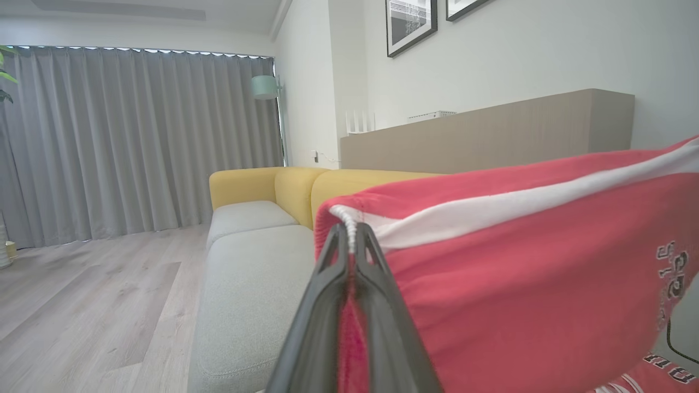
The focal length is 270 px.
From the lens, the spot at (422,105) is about 59.0 inches away.
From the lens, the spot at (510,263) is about 4.9 inches away.
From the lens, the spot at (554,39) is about 34.1 inches away.
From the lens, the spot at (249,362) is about 22.3 inches away.
